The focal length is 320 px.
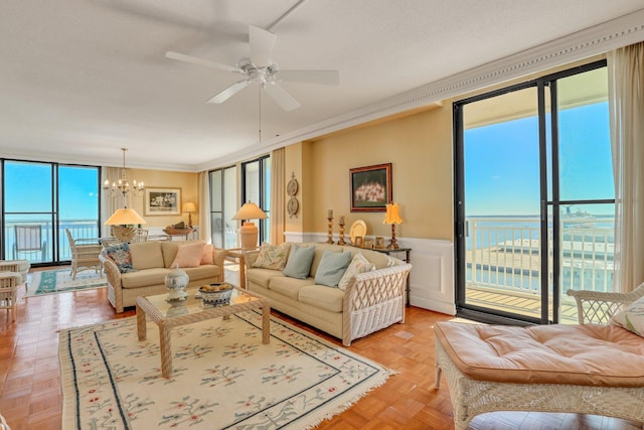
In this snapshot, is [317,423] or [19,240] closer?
[317,423]

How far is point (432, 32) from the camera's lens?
2.59 metres

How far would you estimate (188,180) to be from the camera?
9594mm

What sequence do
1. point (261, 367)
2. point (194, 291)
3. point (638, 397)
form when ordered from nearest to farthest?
point (638, 397) < point (261, 367) < point (194, 291)

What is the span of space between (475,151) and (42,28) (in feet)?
14.4

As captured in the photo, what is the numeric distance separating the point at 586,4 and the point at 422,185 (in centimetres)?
225

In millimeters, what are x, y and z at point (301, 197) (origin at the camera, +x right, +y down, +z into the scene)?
(-368, -305, 5707)

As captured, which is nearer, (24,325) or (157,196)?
(24,325)

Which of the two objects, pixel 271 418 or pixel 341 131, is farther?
pixel 341 131

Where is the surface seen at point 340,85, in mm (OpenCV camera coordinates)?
(215, -1497, 3688)

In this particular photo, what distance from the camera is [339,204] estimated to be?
5.33 meters

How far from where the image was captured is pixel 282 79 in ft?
8.35

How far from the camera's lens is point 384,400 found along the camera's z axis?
2107mm

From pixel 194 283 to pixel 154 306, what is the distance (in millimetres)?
1888

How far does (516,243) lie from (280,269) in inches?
133

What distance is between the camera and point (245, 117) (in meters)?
4.86

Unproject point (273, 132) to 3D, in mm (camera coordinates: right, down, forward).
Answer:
(-884, -1495, 5793)

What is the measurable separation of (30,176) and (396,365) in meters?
9.22

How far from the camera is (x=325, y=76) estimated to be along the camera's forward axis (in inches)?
97.9

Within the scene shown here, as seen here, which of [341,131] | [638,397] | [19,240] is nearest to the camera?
[638,397]

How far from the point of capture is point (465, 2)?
87.4 inches

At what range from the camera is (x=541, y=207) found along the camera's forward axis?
10.5 feet

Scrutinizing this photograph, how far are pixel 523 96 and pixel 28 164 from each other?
394 inches
